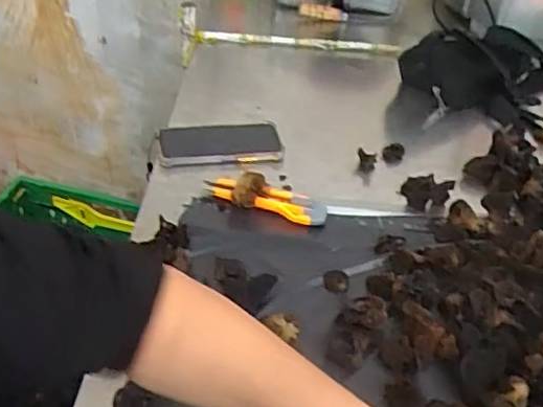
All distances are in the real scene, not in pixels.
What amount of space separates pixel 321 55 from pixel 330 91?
3.77 inches

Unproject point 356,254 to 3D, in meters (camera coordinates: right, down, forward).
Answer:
(0.096, 0.058, 0.688)

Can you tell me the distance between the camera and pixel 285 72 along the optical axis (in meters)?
1.08

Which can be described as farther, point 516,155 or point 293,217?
point 516,155

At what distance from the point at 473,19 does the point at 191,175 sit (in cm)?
74.0

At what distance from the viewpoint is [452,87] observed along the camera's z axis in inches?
38.04

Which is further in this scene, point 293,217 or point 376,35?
point 376,35

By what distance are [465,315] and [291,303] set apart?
17.3 centimetres

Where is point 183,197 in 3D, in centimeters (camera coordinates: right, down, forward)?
(-11.0, -0.8, 75.6)

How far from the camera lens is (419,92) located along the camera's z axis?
1.00 metres

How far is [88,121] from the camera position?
171.7 centimetres

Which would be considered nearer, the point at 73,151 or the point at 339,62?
the point at 339,62

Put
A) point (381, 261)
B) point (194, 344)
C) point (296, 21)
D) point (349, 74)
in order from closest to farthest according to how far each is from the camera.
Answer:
point (194, 344), point (381, 261), point (349, 74), point (296, 21)

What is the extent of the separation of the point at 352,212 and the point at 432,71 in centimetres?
35.3

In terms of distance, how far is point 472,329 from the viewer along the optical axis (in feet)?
1.88

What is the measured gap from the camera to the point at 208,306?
0.40 metres

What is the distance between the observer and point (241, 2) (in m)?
1.38

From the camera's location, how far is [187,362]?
382 mm

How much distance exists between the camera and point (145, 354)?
1.301 feet

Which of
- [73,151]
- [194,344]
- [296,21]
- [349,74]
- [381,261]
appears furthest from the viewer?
[73,151]

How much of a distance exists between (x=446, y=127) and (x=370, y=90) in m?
0.16

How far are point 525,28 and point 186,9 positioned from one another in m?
0.62

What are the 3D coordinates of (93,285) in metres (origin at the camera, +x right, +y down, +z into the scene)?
(-0.103, 0.047, 0.352)
